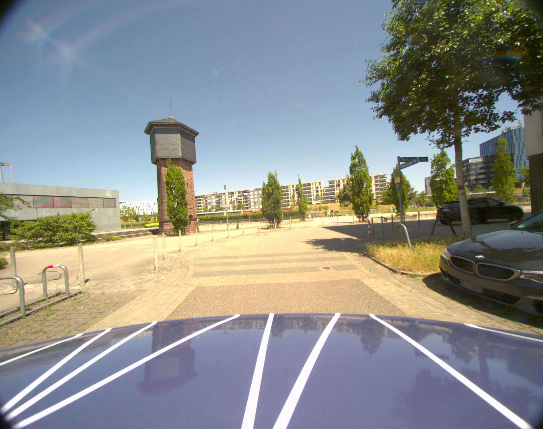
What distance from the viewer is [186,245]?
11494mm

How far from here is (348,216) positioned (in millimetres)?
34352

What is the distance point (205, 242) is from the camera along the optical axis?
12368 millimetres

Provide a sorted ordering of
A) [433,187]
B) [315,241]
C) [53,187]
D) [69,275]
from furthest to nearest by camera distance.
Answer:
[53,187] → [433,187] → [315,241] → [69,275]

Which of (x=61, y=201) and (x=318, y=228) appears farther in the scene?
(x=61, y=201)

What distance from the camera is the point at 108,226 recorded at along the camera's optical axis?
127 ft

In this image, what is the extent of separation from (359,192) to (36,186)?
152ft

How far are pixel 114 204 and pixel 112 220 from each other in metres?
3.21

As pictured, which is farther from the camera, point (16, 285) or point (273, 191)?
point (273, 191)

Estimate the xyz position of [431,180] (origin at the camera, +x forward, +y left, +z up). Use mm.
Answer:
(21134, -17485, 3712)

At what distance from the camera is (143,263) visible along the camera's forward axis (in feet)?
23.8

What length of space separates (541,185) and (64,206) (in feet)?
171

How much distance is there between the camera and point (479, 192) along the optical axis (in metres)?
49.1

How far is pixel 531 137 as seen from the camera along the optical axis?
7.64m

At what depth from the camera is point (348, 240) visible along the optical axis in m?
10.0

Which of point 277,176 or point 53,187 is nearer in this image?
point 277,176

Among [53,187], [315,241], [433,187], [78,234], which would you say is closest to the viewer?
[315,241]

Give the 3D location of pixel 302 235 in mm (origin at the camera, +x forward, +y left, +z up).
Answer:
(13193, -2171, -1397)

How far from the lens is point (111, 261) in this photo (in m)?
8.17

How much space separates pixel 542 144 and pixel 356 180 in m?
12.1

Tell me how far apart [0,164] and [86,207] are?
3532 inches

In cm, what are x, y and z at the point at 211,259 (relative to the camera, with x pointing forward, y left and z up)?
(752, 228, -171)

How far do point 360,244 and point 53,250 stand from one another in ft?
67.1
